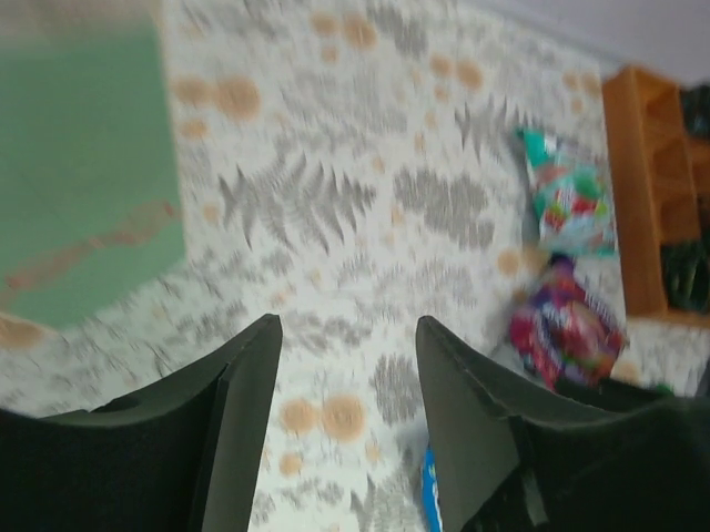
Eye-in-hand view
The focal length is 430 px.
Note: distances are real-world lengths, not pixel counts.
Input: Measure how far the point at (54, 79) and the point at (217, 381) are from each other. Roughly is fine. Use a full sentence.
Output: The segment joining the point at (54, 79) and the point at (217, 381) has a length of 98 millimetres.
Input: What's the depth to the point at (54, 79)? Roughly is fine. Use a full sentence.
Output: The range from the camera to the point at (54, 79) is 118 millimetres.
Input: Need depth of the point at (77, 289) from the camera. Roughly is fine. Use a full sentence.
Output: The distance between the lens and the point at (77, 289) is 262 millimetres.
